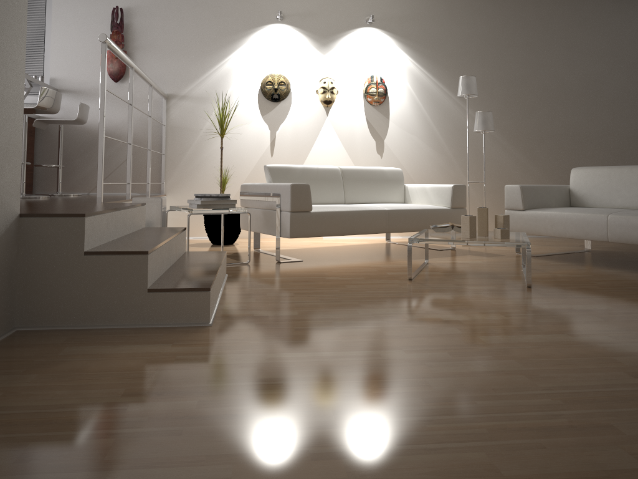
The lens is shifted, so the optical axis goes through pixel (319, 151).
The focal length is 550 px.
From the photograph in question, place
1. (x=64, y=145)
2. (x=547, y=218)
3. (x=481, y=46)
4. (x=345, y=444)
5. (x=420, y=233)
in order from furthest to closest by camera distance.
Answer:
(x=481, y=46) → (x=64, y=145) → (x=547, y=218) → (x=420, y=233) → (x=345, y=444)

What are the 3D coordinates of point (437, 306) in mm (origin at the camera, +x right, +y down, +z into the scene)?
(561, 733, 2593)

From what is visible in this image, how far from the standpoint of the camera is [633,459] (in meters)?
1.16

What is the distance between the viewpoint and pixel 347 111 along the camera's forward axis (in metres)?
5.90

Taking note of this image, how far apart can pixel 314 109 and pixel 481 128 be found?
5.69 feet

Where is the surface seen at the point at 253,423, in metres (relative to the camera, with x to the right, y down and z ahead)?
(-0.16, 0.66, 1.32)

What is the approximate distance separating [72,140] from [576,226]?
4.71 meters

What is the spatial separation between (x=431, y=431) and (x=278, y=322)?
3.58 feet

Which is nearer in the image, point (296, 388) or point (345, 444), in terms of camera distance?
point (345, 444)

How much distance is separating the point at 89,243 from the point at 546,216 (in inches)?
130

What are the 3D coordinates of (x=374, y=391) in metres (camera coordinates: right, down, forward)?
(0.15, 0.67, 1.53)

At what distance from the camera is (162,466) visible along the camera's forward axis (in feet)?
3.66

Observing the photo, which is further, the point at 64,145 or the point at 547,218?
the point at 64,145

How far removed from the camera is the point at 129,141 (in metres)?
4.13

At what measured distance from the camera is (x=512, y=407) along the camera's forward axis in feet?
4.67

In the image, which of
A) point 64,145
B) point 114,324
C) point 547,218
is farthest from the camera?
point 64,145

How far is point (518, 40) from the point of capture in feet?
20.2

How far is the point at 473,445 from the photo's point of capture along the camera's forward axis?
4.00ft

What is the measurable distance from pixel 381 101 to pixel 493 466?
495 cm

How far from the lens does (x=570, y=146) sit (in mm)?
6166

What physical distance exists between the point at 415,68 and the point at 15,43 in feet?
14.9

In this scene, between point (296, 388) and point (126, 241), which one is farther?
point (126, 241)

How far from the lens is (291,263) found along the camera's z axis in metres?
3.94
